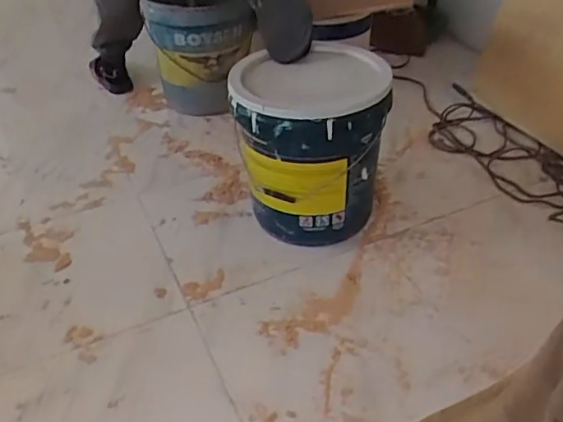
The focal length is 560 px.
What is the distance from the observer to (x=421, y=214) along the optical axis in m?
1.190

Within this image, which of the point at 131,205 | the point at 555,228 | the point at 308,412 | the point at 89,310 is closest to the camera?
the point at 308,412

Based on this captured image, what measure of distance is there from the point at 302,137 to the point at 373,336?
0.360 m

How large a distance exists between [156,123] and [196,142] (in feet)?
0.487

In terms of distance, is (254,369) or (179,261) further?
(179,261)

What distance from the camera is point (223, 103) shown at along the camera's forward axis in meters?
1.522

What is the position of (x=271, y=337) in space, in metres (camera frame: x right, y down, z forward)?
(-0.017, 0.220, 0.977)

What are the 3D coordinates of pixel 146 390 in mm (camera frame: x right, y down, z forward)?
(-217, 289, 907)

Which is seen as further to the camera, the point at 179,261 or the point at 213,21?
the point at 213,21

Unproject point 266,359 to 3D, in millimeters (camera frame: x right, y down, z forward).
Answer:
(-25, 249, 946)

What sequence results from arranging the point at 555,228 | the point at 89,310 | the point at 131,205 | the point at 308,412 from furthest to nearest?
1. the point at 131,205
2. the point at 555,228
3. the point at 89,310
4. the point at 308,412

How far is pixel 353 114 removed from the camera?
0.945m

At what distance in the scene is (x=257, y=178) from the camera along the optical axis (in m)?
1.062

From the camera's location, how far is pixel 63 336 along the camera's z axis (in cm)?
99.9

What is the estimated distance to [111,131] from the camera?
4.891ft

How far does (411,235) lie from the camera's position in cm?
114.6

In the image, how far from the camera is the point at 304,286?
1.057 meters

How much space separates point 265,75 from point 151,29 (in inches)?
19.39

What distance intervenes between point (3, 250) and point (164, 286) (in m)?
0.376

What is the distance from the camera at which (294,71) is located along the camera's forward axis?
3.515 feet

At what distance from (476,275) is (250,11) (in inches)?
30.94

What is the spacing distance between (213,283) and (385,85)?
0.487 meters

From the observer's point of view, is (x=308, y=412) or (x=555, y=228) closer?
(x=308, y=412)
